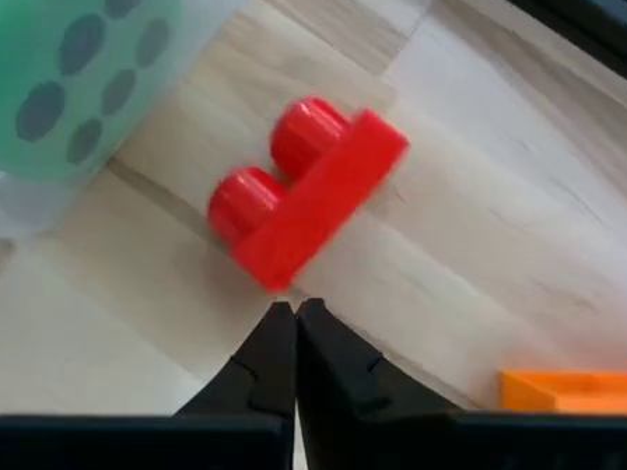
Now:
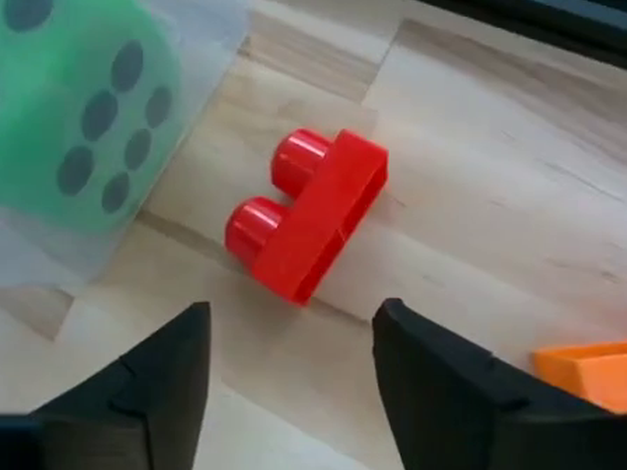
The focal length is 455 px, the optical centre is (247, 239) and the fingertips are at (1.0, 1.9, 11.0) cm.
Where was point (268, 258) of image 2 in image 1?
[256, 241]
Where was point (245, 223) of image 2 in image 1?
[236, 196]
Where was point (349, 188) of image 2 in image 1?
[359, 177]
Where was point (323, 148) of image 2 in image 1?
[339, 127]
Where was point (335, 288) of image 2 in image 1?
[316, 279]
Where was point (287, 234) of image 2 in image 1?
[282, 217]
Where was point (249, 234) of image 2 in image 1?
[240, 210]
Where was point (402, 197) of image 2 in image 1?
[402, 191]
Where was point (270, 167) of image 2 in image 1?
[272, 134]
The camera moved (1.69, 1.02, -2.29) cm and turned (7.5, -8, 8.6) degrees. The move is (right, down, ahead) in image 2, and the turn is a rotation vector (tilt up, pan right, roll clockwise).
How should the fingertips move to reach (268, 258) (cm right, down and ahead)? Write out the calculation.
Same point in image 1: (256, 241)
Lens distortion: small
Corrected for the turn = (256, 241) rotated by (-7.5, 8, -8.6) degrees = (325, 295)
Disparity in x = 325 - 268 = 57 px
Pixels from centre = 325 - 247 = 78 px
Depth = (focal length * move right - pixels from centre * move ahead) / disparity = (455 * 1.69 - 78 * (-2.29)) / 57 = (768.95 - (-178.62)) / 57 = 947.57 / 57 = 16.6 cm
Right of the camera = (x - centre x) * depth / focal length = (268 - 247) * 16.6 / 455 = 0.8 cm
Down from the camera = (y - centre y) * depth / focal length = (258 - 239) * 16.6 / 455 = 0.7 cm
From the fingertips = (right, down, depth) - fingertips = (0.8, 0.7, 16.6) - (1.0, 1.9, 11.0) = (-0.2, -1.2, 5.6) cm
Between the fingers? no
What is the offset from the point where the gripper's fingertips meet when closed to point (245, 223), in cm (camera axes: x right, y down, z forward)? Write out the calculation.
Same point in image 1: (236, 196)
Lens distortion: small
Corrected for the turn = (236, 196) rotated by (-7.5, 8, -8.6) degrees = (298, 253)
Disparity in x = 298 - 245 = 53 px
Pixels from centre = 298 - 247 = 51 px
Depth = (focal length * move right - pixels from centre * move ahead) / disparity = (455 * 1.69 - 51 * (-2.29)) / 53 = (768.95 - (-116.79)) / 53 = 885.74 / 53 = 16.7 cm
Right of the camera = (x - centre x) * depth / focal length = (245 - 247) * 16.7 / 455 = -0.1 cm
Down from the camera = (y - centre y) * depth / focal length = (223 - 239) * 16.7 / 455 = -0.6 cm
From the fingertips = (right, down, depth) - fingertips = (-0.1, -0.6, 16.7) - (1.0, 1.9, 11.0) = (-1.1, -2.5, 5.7) cm
Between the fingers? no
